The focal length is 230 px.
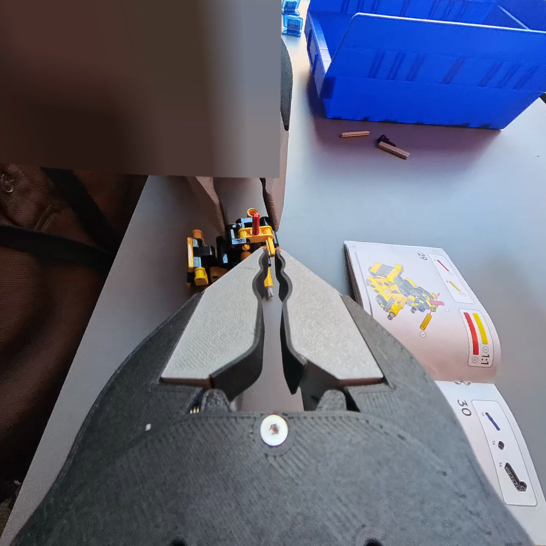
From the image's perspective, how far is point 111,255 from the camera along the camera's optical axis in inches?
7.97

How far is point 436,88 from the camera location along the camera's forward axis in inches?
11.06

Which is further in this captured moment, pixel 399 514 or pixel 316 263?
pixel 316 263

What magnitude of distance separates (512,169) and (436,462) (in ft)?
1.348

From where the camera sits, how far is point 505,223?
0.250 meters

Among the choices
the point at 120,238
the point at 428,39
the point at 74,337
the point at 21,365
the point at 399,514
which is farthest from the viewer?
the point at 428,39

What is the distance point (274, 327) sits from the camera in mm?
179

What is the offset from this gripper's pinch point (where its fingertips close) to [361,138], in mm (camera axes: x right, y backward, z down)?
(118, -150, -164)

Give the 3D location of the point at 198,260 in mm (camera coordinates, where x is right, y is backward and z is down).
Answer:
(-51, -156, -8)

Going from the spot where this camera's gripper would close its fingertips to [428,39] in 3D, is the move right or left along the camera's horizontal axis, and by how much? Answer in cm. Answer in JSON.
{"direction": "right", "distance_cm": 16.1}

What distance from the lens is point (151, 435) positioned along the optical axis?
1.92 inches

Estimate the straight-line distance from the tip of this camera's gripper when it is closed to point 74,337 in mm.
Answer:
167

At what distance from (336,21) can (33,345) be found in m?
0.562

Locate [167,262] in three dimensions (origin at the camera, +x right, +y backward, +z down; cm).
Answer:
(-9.1, -19.7, -0.9)

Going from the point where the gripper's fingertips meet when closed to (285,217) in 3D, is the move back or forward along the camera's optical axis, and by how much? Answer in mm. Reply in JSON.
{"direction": "forward", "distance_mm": 78}

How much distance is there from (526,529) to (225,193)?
319mm

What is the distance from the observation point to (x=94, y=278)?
0.637 ft

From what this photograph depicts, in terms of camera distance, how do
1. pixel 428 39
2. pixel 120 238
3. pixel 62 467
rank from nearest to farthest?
pixel 62 467 → pixel 120 238 → pixel 428 39

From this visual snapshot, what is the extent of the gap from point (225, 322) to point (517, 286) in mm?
277

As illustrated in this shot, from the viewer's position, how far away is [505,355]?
182 mm

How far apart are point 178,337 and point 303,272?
62 millimetres

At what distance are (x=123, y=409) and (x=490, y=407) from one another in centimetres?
22.1

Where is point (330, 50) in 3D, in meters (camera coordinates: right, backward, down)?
(0.098, -0.389, -0.379)

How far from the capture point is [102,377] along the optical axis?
15.4 centimetres

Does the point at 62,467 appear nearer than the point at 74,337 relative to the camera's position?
Yes

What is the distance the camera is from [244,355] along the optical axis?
0.228 ft

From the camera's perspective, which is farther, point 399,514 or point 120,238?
point 120,238
